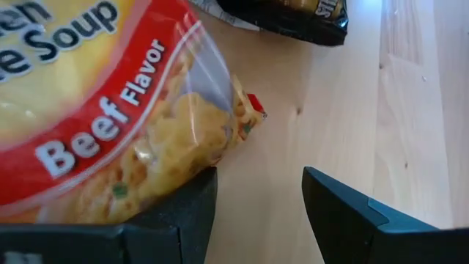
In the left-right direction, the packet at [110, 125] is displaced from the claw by 47 millimeters to the left.
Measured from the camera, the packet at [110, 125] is 70 millimeters away.
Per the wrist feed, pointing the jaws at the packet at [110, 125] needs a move up.
